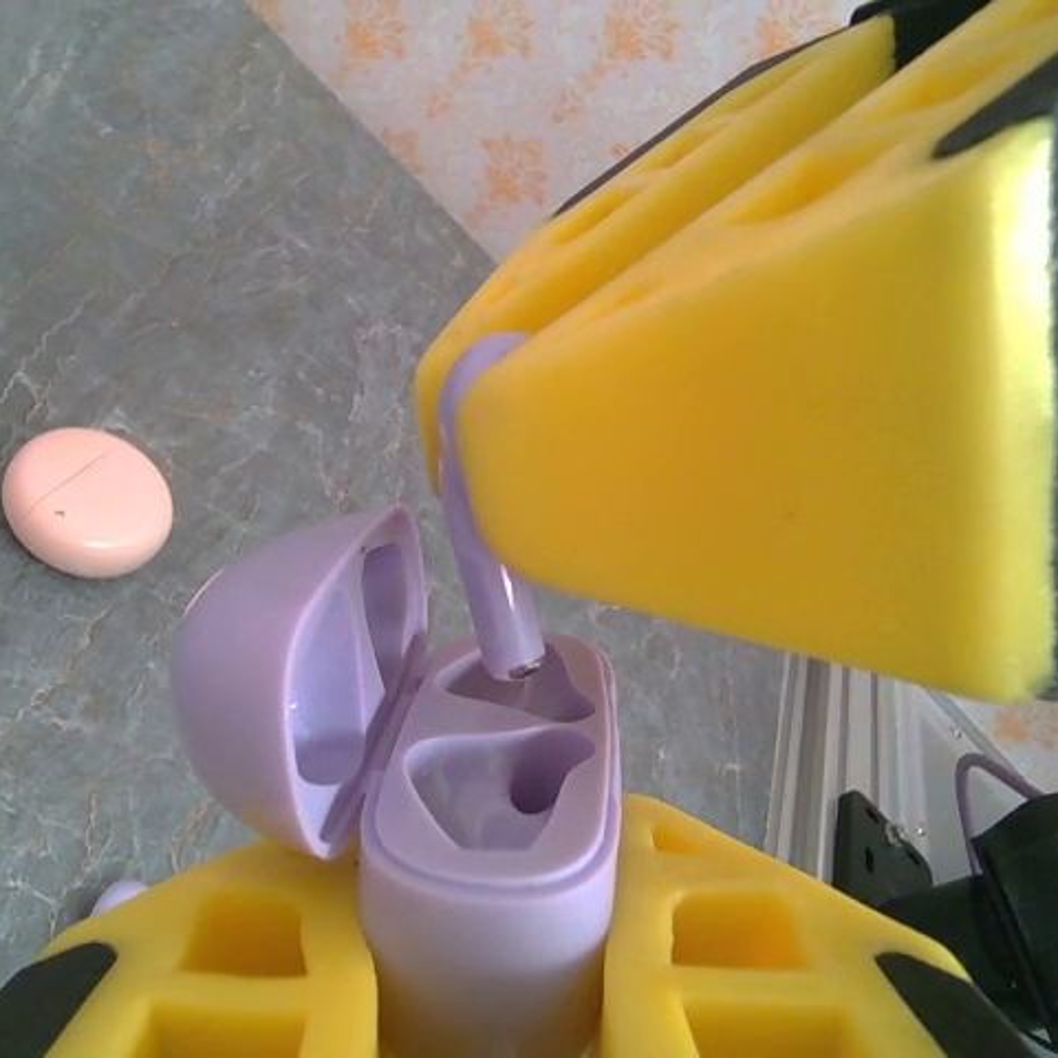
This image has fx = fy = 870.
<question>width of the shut pink case at 89,501, in metres? Return JSON.</question>
<answer>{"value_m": 0.049}</answer>
<question>Depth of the lilac charging case at 497,827 from the viewer, in metres? Return JSON.</question>
<answer>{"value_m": 0.072}</answer>
